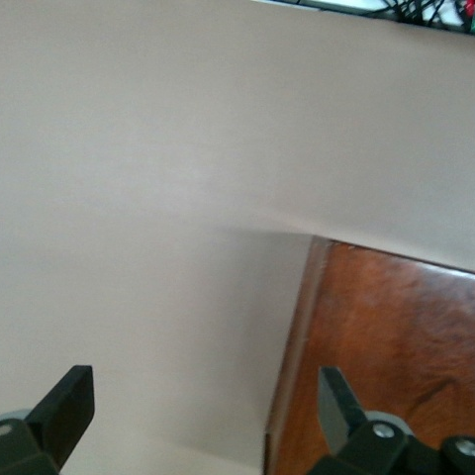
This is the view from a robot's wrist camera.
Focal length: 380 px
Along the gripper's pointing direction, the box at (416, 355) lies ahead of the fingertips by 234 mm.
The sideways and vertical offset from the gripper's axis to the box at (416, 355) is 207 mm right and 79 mm down.
